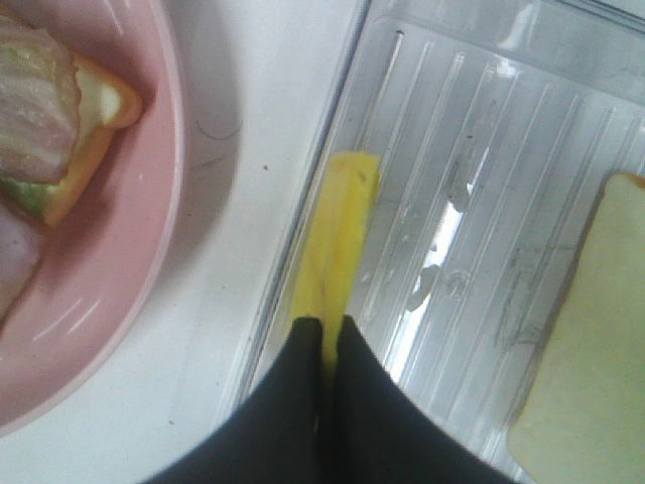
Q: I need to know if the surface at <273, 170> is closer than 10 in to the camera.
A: yep
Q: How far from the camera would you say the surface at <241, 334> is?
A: approx. 7.2 in
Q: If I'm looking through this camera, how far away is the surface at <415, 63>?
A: approx. 6.6 in
